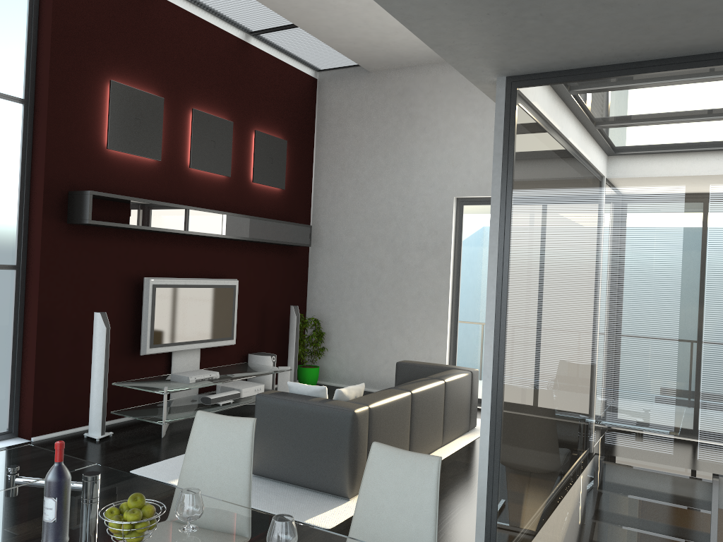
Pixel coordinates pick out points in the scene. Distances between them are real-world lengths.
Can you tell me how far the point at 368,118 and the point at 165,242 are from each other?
3.53m

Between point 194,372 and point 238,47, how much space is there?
4043 mm

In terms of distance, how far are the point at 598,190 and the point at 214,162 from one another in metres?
5.35

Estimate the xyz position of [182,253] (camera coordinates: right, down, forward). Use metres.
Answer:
(-2.03, -0.20, 7.12)

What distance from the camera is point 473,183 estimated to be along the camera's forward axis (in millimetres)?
8084

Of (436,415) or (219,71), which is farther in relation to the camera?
(219,71)

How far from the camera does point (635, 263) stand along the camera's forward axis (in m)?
2.92

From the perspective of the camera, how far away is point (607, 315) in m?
2.97

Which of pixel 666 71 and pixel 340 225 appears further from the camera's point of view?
pixel 340 225

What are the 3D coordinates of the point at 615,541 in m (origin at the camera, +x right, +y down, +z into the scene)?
(1.19, 1.27, 2.93)

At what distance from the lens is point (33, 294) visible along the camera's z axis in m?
5.66

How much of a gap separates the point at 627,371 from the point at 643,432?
0.93ft

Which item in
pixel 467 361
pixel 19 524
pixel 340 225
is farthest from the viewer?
pixel 340 225

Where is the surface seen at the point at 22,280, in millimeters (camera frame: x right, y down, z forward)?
(-3082, 87, 5700)

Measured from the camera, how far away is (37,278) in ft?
18.5

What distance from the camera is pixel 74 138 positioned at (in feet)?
19.3

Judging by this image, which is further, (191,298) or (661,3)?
(191,298)

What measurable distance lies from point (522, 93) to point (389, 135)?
5.60 m

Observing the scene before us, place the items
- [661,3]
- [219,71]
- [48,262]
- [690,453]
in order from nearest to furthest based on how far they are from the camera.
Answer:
1. [661,3]
2. [690,453]
3. [48,262]
4. [219,71]

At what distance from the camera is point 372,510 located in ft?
8.04

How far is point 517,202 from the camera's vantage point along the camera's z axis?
3.20m

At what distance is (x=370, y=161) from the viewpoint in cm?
884

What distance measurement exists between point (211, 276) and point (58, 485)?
223 inches
